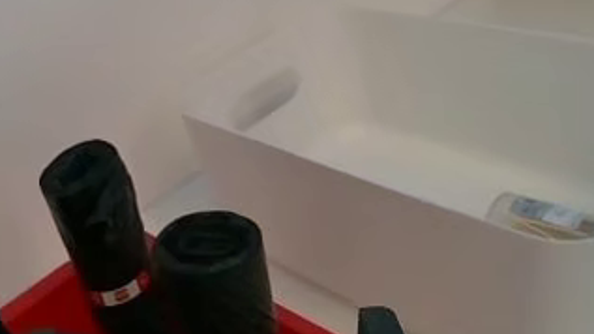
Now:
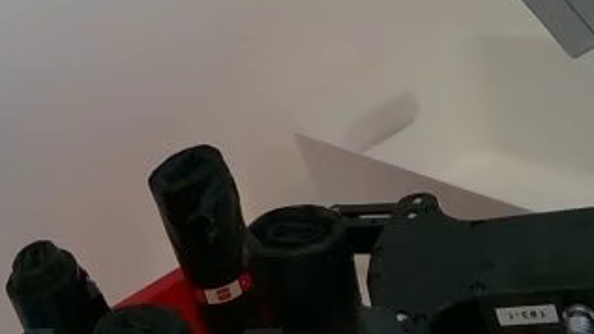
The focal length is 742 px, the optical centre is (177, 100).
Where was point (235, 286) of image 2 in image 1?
[133, 286]
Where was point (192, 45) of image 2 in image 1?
[72, 23]
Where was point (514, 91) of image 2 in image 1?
[390, 65]
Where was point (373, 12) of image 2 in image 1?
out of view
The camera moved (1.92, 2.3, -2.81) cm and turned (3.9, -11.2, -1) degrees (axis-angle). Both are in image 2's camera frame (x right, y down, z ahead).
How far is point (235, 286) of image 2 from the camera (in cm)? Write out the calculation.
Same point in image 1: (133, 286)
Lens distortion: small
Without the rotation = (133, 286) rotated by (-3.9, 11.2, 1) degrees = (276, 343)
Parallax in y = 343 - 286 = 57 px
Pixels from centre = 343 - 100 = 243 px
Depth = (focal length * move down - pixels from centre * move ahead) / parallax = (742 * 2.3 - 243 * (-2.81)) / 57 = (1706.6 - (-682.83)) / 57 = 2389.43 / 57 = 41.9 cm
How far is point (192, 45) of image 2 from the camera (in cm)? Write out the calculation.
Same point in image 1: (72, 23)
Lens distortion: small
Without the rotation = (72, 23) rotated by (-3.9, 11.2, 1) degrees = (219, 74)
Parallax in y = 74 - 45 = 29 px
Pixels from centre = 74 - 100 = -26 px
Depth = (focal length * move down - pixels from centre * move ahead) / parallax = (742 * 2.3 - (-26) * (-2.81)) / 29 = (1706.6 - 73.06) / 29 = 1633.54 / 29 = 56.3 cm
